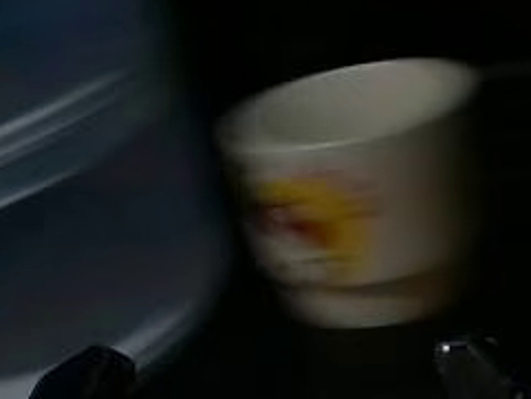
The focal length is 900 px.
Q1. For a two-finger grasp, how wide is the small white cup @ column 364, row 192? Tell me briefly.
A1. Close to 90 mm.

